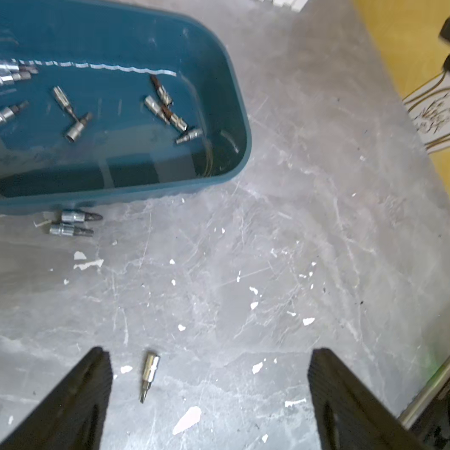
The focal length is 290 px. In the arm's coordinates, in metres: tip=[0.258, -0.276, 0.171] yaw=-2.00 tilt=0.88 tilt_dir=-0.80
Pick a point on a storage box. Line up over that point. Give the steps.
Storage box: pixel (78, 21)
Going straight down, the gripper lands at: (127, 331)
Error right in the picture ≈ -0.072 m
Error up in the picture ≈ 0.243 m
Picture right, in the arm's axes = (cos(yaw), sin(yaw)) = (cos(-2.00), sin(-2.00)) = (-0.416, -0.909)
Picture up, in the arm's axes = (-sin(yaw), cos(yaw)) = (0.909, -0.416)
Move = error right · picture right + error up · picture up = -0.072 · (-0.416, -0.909) + 0.243 · (0.909, -0.416) = (0.251, -0.036) m
New position = tip + move = (0.258, -0.276) + (0.251, -0.036) = (0.509, -0.312) m
Distance to move = √(0.251² + (-0.036)²) = 0.254 m
Lined up to begin with (within 0.02 m)? 0.254 ≥ 0.02, so no
